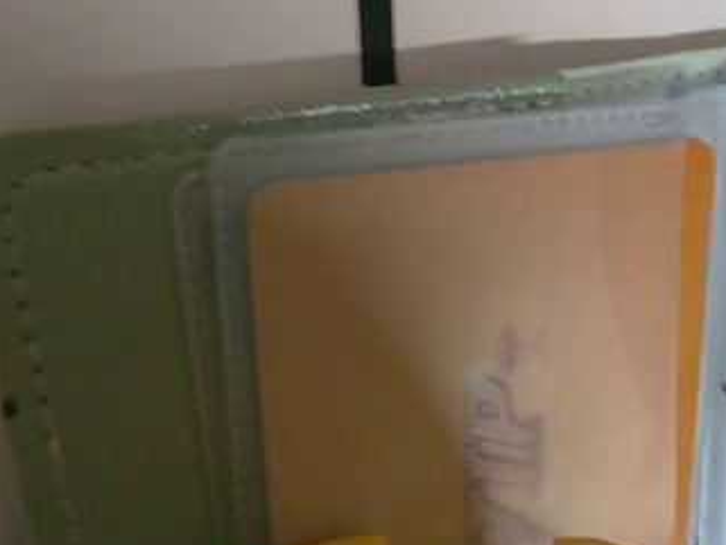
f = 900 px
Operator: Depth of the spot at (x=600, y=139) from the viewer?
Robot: Roughly 0.095m from the viewpoint.
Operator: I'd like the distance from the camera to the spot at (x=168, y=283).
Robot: Looks like 0.084m.
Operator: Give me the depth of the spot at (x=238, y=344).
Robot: It's about 0.087m away.
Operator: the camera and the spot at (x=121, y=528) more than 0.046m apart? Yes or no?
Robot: yes
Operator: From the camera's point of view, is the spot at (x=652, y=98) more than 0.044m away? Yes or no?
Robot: yes
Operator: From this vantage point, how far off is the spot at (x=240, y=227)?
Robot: Roughly 0.084m from the viewpoint.
